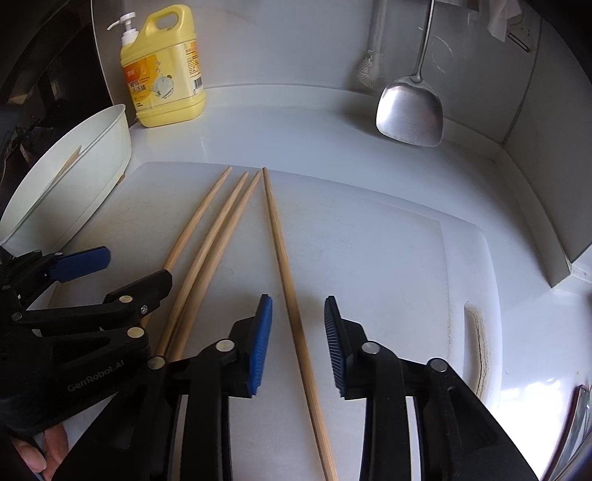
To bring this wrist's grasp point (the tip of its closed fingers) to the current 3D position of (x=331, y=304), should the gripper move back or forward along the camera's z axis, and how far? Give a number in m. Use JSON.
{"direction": "back", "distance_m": 0.021}

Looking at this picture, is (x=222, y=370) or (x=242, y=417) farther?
(x=242, y=417)

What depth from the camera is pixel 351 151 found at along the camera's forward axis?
0.24 meters

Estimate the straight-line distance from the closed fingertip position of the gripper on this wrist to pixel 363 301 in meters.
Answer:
0.04

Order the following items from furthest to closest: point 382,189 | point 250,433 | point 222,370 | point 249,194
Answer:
1. point 382,189
2. point 249,194
3. point 250,433
4. point 222,370

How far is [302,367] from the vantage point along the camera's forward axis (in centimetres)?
11.1

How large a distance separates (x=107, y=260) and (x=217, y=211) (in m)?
0.11

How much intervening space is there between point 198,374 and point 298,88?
0.38 metres

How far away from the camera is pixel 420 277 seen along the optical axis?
142mm

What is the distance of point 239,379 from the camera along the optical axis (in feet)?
0.21

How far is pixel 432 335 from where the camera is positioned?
0.12m

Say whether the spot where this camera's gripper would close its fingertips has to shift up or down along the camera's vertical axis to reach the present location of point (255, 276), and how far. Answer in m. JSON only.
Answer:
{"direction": "up", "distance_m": 0.021}

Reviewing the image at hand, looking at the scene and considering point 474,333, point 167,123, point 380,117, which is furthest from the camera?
point 167,123

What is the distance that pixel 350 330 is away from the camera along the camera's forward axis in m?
0.09

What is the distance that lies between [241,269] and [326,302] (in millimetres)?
59

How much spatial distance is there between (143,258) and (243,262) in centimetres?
8.4

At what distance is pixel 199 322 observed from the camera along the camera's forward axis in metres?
0.12

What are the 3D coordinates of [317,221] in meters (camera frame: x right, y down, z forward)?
(0.014, -0.023, 0.166)

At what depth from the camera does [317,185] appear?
7.45 inches

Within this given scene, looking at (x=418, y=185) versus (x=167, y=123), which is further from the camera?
(x=167, y=123)

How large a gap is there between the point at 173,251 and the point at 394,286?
0.16 meters

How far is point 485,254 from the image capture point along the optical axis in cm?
15.6

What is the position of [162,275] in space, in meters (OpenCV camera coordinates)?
(-0.079, 0.013, 0.117)

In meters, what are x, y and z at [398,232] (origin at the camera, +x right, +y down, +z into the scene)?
(0.078, -0.016, 0.163)

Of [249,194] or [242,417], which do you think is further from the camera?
[249,194]

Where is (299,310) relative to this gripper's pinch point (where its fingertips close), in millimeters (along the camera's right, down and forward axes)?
(0, -3, 0)

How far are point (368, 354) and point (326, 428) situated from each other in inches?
2.45
